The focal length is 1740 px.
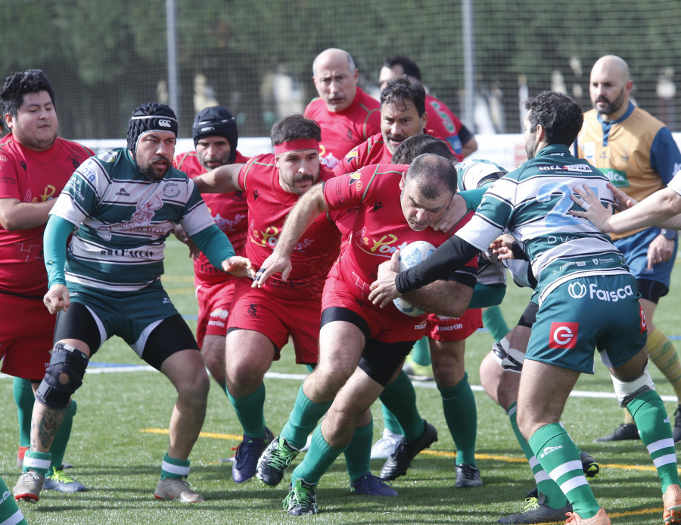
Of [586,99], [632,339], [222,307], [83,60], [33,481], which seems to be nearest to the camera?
[632,339]

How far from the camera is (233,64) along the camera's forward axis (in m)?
58.7

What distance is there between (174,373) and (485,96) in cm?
3061

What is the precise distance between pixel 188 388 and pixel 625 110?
202 inches

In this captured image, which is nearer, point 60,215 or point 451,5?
point 60,215

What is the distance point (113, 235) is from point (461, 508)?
2490 mm

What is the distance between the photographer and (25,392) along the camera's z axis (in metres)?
11.1

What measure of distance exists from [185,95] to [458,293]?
4330 centimetres

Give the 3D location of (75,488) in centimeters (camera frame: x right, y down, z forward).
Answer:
(-155, 132, 1019)

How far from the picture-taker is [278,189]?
1070cm

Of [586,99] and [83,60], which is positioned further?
[83,60]

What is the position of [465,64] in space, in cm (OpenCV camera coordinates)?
(231, -365, 3212)

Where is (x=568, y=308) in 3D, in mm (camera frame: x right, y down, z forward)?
(1011, 204, 7723)

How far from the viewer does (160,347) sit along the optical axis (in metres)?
9.77

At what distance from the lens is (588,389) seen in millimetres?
15484

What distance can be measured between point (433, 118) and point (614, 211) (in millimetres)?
2943

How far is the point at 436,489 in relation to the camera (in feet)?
33.5

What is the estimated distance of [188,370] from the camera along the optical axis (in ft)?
31.8

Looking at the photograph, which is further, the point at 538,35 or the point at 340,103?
the point at 538,35

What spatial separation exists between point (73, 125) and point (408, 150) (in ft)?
139

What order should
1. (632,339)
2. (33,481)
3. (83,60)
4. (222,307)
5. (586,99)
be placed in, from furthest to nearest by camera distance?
(83,60)
(586,99)
(222,307)
(33,481)
(632,339)

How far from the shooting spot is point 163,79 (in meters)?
48.9

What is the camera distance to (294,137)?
1041cm
